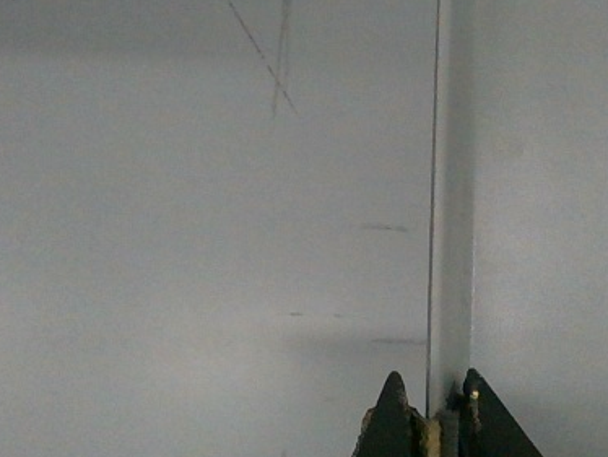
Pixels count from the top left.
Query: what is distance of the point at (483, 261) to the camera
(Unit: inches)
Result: 4.4 in.
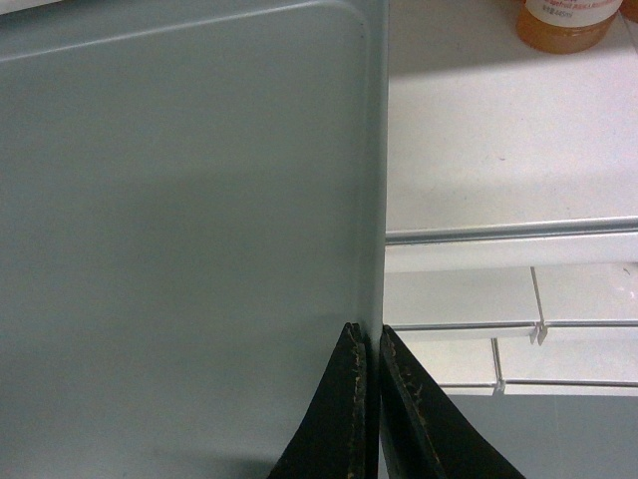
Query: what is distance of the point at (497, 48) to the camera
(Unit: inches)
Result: 12.2 in.
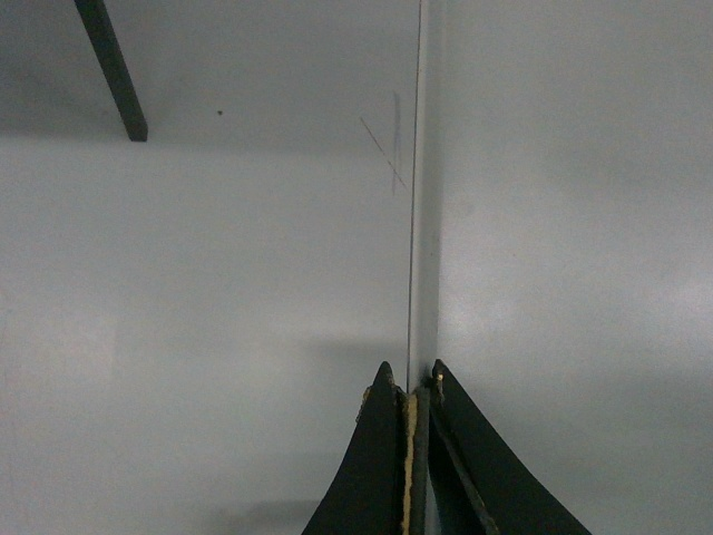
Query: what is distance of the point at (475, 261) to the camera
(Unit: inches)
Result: 4.4 in.
